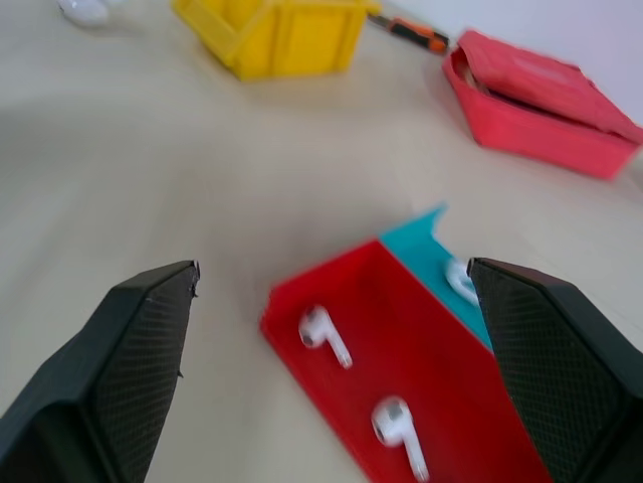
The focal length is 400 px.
From the camera, how far is pixel (245, 79)? (Unit: centimeters) Digits only.
39.6
i need the depth for pixel (402, 93)
(Unit: centimeters) Digits only.
47.7
Please tell me the depth of pixel (280, 434) as seen from the camera. (Unit: centimeters) Digits only.
17.9
Is pixel (448, 257) more remote from the camera than pixel (265, 426)?
yes
Need depth of pixel (127, 307) from the camera. (Unit: centimeters) Digits only.
6.9
